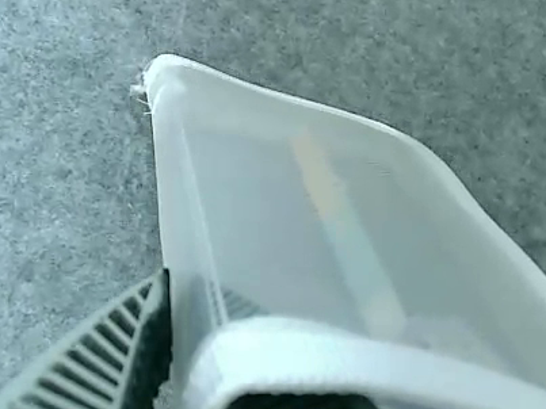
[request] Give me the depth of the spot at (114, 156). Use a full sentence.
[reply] The spot at (114, 156) lies at roughly 10.3 inches from the camera.
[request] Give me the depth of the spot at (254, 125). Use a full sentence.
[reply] The spot at (254, 125) lies at roughly 10.1 inches from the camera.
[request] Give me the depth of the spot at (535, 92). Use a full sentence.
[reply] The spot at (535, 92) lies at roughly 11.8 inches from the camera.
